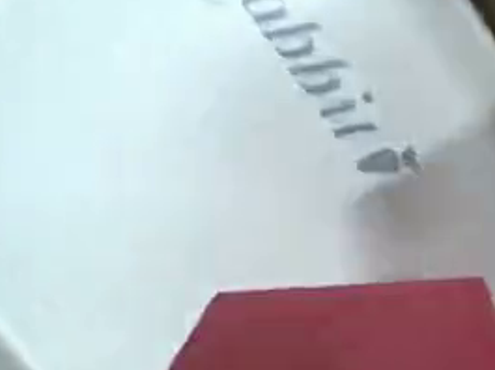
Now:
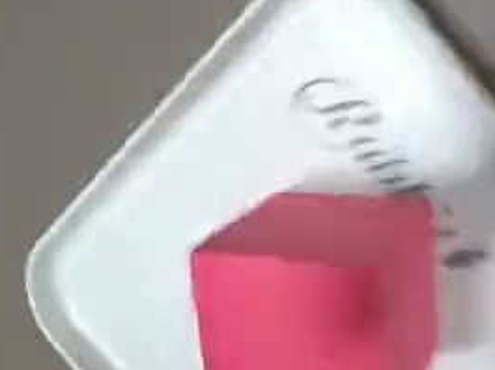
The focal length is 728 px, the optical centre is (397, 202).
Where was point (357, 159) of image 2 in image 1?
[254, 19]
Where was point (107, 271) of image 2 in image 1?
out of view
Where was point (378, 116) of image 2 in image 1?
out of view
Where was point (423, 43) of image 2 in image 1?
out of view
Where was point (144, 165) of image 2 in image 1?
out of view
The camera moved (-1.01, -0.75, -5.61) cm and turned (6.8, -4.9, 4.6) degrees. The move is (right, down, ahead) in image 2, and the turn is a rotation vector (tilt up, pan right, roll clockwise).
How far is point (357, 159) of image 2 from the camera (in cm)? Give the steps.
In image 1: (254, 19)
Lens distortion: small
With the camera's turn undone = (254, 19) rotated by (-6.8, 4.9, -4.6) degrees = (310, 119)
Disparity in x = 310 − 357 = -47 px
Pixels from centre = 310 − 397 = -87 px
Depth = (focal length × move right − pixels from centre × move ahead) ÷ disparity = (728 × (-1.01) − (-87) × (-5.61)) ÷ (-47) = (-735.28 − 488.07) ÷ (-47) = -1223.35 ÷ (-47) = 26.0 cm
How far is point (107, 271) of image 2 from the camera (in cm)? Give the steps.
In image 1: out of view, so can't triangulate
Estimated depth ≈ 30.2 cm
